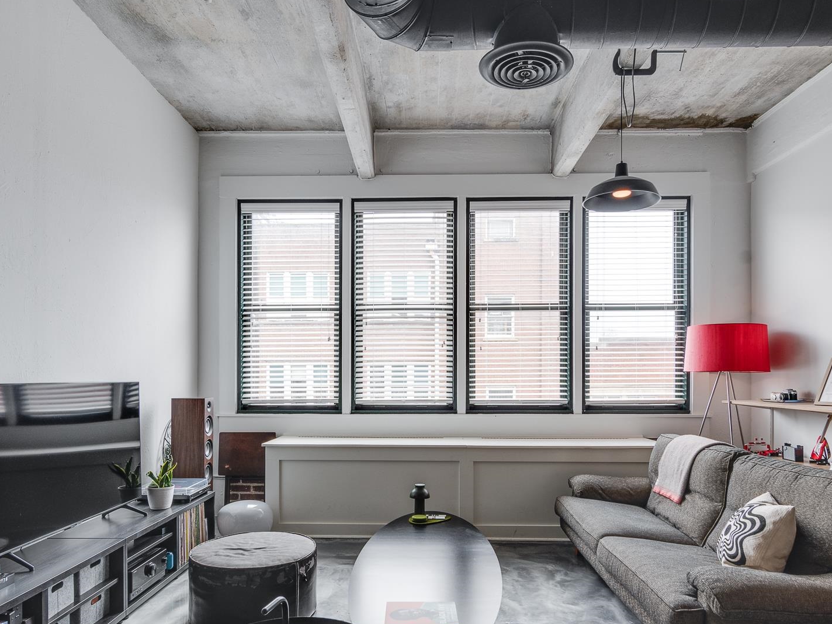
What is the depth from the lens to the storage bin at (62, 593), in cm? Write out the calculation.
Opposite edges: (73, 574), (49, 617)
Real size parallel to the image plane ≈ 21.3 cm
Size in the image = √((73 - 49)² + (617 - 574)²) = 49 px
Focal length ≈ 540 px
Distance = focal length × real size / size in the image = 540 × 21.3 / 49 = 234.7 cm
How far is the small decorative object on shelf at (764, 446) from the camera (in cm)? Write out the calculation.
Opposite edges: (746, 443), (780, 454)
Real size parallel to the image plane ≈ 28.8 cm
Size in the image = √((780 - 746)² + (454 - 443)²) = 36 px
Distance = focal length × real size / size in the image = 540 × 28.8 / 36 = 432.0 cm
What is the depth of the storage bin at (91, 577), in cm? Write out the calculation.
Opposite edges: (106, 556), (81, 593)
Real size parallel to the image plane ≈ 21.3 cm
Size in the image = √((106 - 81)² + (593 - 556)²) = 45 px
Distance = focal length × real size / size in the image = 540 × 21.3 / 45 = 255.6 cm
